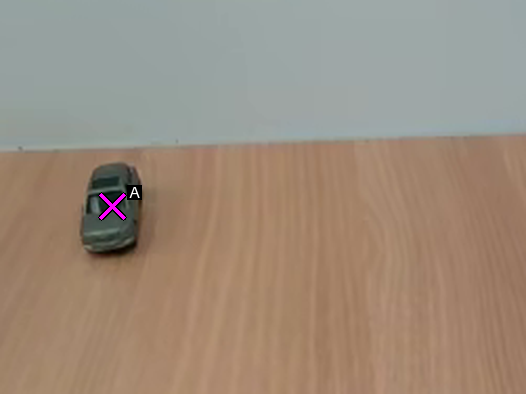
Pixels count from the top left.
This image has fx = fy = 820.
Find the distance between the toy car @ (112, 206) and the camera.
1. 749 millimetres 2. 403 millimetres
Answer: 2
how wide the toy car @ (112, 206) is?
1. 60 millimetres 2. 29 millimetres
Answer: 2
